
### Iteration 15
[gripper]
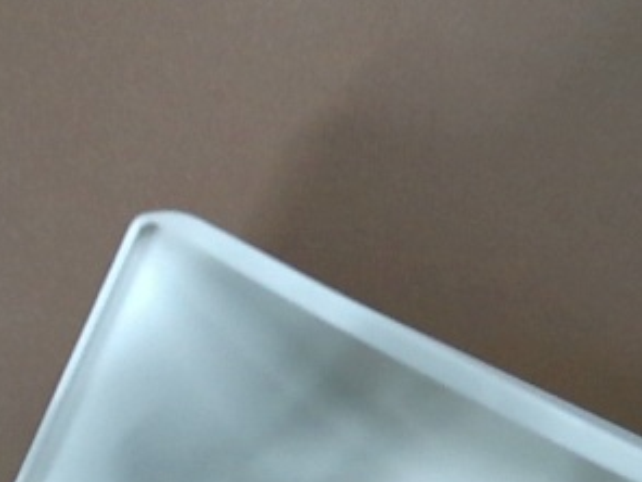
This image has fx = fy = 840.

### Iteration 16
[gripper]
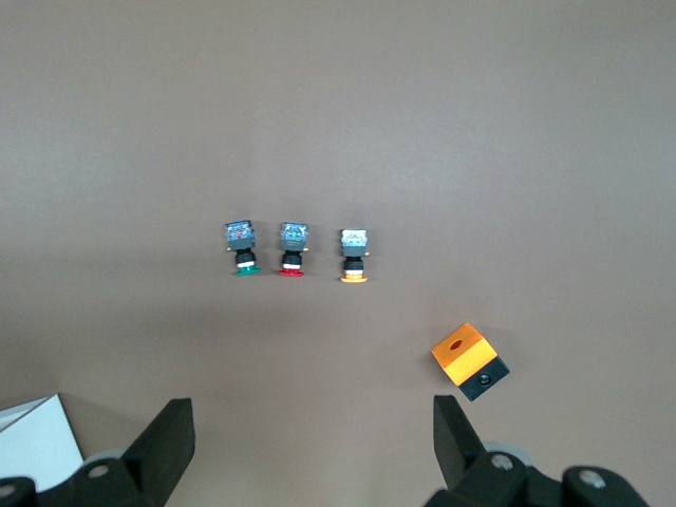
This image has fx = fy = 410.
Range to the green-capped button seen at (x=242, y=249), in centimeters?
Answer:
Its depth is about 58.7 centimeters.
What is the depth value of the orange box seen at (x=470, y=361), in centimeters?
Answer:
56.0 centimeters, roughly.
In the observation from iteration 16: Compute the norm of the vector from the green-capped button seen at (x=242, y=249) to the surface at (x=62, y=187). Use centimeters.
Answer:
I'd say 28.2 centimeters.
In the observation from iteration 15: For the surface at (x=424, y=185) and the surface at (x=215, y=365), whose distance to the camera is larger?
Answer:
The surface at (x=424, y=185), it's more distant.
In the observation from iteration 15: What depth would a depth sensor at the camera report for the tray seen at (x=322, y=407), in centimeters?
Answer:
20.1 centimeters or so.
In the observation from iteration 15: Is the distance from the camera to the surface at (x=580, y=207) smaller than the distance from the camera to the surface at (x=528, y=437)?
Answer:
No
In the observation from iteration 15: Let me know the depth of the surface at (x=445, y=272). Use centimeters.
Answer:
I'd estimate 25.5 centimeters.
